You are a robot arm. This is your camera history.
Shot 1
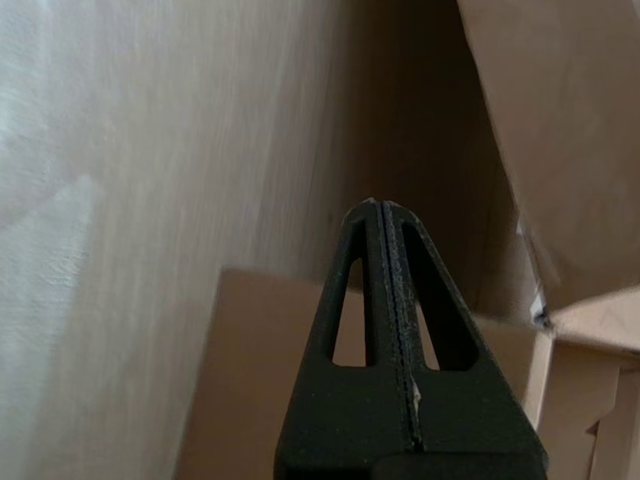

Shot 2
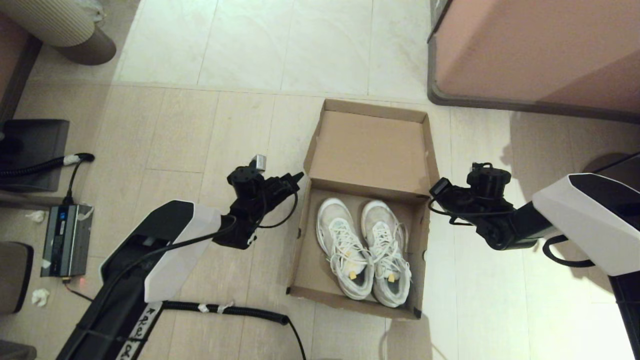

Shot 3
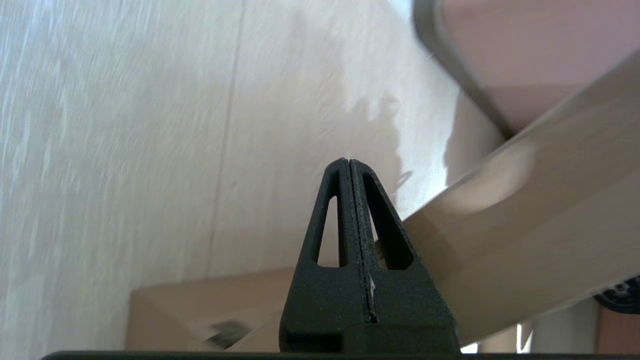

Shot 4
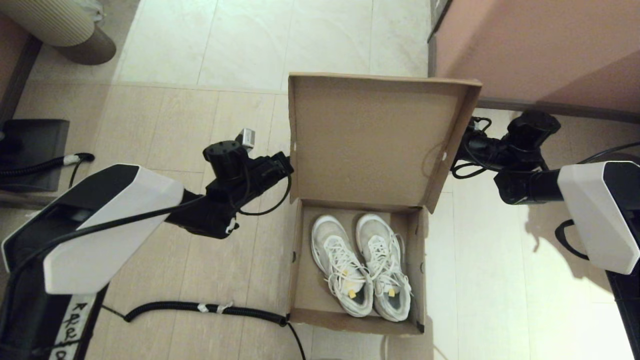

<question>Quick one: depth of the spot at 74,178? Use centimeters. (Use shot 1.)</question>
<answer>Around 18.0 cm</answer>
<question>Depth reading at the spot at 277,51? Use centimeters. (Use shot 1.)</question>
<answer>Around 25.3 cm</answer>
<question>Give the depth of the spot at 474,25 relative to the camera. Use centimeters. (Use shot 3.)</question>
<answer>Around 50.3 cm</answer>
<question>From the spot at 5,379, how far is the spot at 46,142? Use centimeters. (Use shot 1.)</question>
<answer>Around 7.9 cm</answer>
